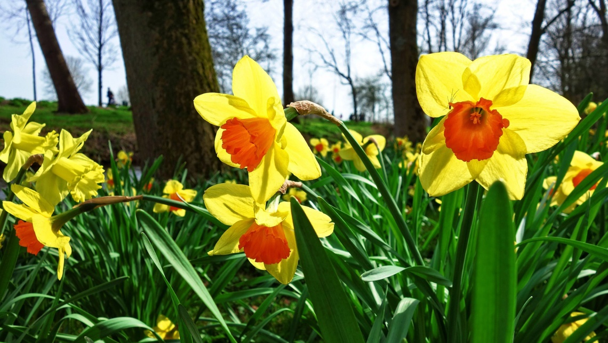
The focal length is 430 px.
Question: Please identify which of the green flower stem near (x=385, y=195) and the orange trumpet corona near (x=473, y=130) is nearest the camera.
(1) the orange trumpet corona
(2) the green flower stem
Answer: (1)

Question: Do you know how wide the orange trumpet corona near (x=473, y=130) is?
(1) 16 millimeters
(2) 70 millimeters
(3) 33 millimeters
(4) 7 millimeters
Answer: (3)

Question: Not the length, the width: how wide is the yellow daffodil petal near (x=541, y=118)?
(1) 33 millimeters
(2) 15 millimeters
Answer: (1)

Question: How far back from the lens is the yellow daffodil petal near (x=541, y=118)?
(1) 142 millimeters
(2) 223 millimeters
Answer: (2)

